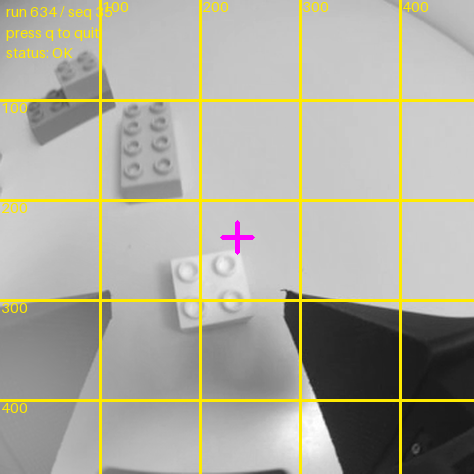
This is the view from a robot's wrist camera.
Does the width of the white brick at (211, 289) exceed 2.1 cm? Yes.
